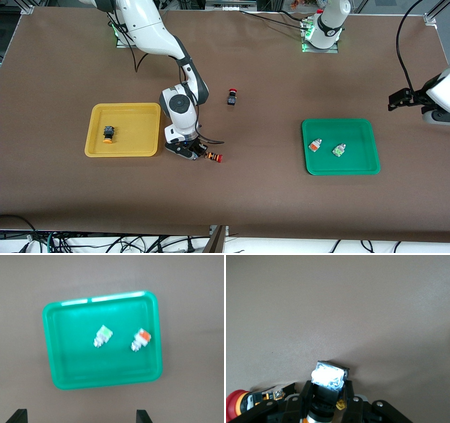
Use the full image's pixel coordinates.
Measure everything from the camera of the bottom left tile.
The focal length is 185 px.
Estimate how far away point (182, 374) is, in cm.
57.3
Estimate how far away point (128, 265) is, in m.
0.532
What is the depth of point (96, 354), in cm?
57.9
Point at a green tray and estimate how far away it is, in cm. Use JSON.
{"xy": [69, 352], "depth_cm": 58.2}
